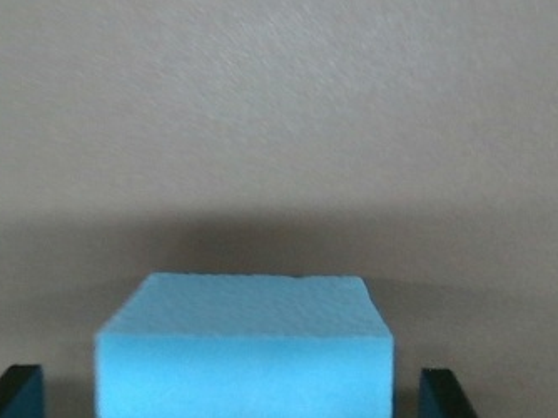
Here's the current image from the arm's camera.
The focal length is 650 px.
The gripper tips — how far from the blue block at (239,407)?
=> 4.8 cm from the fingertips.
